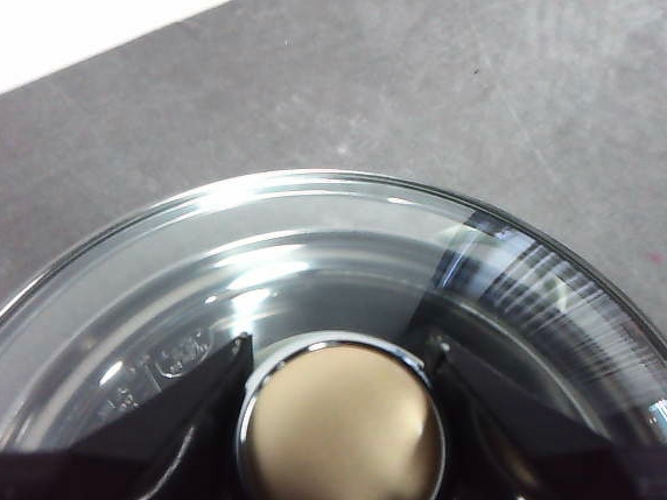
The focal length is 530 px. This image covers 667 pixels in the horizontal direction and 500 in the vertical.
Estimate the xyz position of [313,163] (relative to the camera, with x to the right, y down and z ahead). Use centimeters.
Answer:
(-1.8, -7.7, 47.2)

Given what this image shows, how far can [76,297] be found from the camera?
17.4 cm

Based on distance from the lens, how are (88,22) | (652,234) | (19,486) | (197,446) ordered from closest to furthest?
(19,486) → (197,446) → (652,234) → (88,22)

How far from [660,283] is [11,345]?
412mm

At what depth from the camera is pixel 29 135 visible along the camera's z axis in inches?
19.54

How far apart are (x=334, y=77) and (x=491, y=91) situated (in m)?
0.16

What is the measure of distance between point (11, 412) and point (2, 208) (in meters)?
0.34

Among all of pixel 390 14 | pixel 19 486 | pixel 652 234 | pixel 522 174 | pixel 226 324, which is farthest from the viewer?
pixel 390 14

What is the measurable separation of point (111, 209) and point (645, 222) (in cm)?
43.6

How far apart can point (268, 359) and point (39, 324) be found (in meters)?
0.10

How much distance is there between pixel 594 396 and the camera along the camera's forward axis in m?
0.17

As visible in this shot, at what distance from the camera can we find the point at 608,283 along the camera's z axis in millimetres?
180

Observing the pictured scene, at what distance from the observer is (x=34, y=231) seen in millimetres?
426

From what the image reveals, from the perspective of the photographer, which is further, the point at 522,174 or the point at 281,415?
the point at 522,174

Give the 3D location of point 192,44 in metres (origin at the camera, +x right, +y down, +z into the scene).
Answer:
(-0.156, -0.228, 0.589)

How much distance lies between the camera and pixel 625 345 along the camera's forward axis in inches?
6.64

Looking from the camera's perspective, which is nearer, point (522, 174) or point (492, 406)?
point (492, 406)

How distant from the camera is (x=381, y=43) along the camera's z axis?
1.921ft

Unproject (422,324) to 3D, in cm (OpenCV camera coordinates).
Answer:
(3.1, 2.6, 18.5)

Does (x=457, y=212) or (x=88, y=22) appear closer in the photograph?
(x=457, y=212)

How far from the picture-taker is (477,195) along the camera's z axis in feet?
1.47

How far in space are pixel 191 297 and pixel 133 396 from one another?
0.04 m

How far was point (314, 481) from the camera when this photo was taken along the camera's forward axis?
3.64 inches
